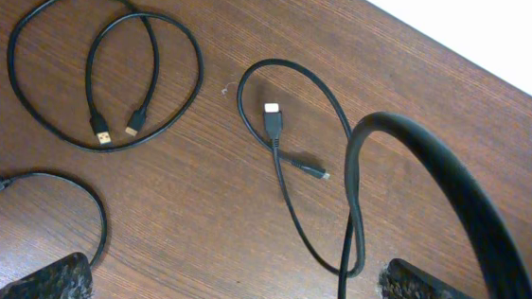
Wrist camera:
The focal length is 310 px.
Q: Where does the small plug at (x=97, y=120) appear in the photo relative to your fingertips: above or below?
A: above
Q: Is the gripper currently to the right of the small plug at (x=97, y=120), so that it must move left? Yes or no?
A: yes
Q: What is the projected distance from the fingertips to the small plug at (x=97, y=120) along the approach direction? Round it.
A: 10 in
